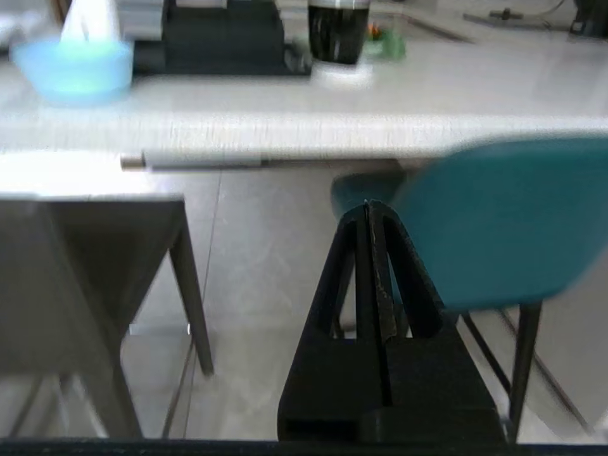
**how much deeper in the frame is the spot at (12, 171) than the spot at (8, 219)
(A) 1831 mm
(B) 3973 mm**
(A)

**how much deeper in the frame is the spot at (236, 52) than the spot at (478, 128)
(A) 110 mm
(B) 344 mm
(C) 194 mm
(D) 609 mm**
(A)

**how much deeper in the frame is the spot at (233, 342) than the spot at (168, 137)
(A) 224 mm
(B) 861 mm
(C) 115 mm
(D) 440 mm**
(B)

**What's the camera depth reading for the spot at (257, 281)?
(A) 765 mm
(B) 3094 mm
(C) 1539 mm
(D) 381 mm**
(C)

